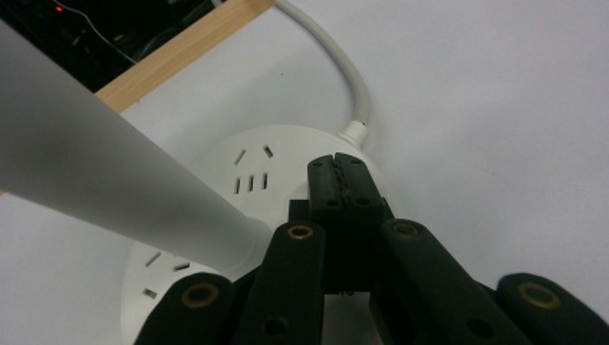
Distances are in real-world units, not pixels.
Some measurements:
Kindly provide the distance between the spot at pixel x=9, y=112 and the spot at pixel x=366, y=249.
about 7 centimetres

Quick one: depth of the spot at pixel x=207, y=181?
about 14 centimetres

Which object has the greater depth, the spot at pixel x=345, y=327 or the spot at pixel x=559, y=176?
the spot at pixel x=559, y=176

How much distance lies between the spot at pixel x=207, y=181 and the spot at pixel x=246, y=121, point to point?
about 7 centimetres

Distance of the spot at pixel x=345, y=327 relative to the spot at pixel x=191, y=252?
about 5 centimetres

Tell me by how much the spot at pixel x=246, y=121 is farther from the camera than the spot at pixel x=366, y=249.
about 11 centimetres

